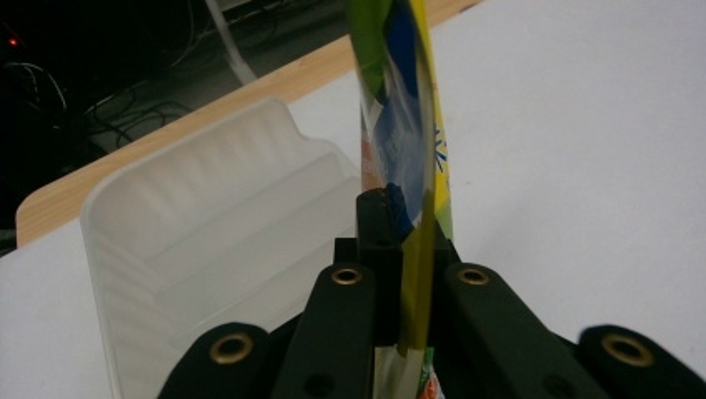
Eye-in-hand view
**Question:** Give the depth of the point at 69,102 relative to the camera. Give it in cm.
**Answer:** The depth is 146.4 centimetres.

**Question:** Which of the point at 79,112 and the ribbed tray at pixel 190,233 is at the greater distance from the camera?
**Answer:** Looks like the point at 79,112.

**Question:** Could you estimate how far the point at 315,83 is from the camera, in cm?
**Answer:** The point at 315,83 sits about 39.8 centimetres away.

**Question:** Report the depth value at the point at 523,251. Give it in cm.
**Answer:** 23.5 centimetres from the camera.

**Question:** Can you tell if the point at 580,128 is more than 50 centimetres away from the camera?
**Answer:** No.

